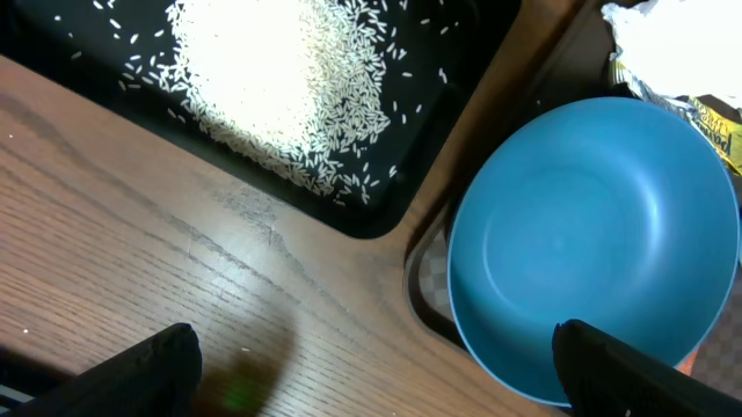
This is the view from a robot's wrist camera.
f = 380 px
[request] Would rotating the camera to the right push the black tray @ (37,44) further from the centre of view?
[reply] Yes.
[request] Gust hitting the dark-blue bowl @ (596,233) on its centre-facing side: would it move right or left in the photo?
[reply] Right.
